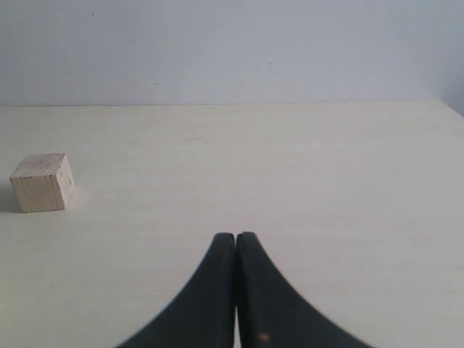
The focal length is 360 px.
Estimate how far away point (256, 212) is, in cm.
41.9
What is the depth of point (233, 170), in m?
0.494
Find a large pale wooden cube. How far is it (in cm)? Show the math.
Location: (42, 180)
Edges: (40, 154), (44, 210)
Apparent size = sqrt((44 - 40)^2 + (210 - 154)^2) = 56 px
Real size: about 6.8 cm
Depth = focal length * real size / apparent size = 360 * 6.8 / 56 = 43.7 cm
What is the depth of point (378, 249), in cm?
36.7
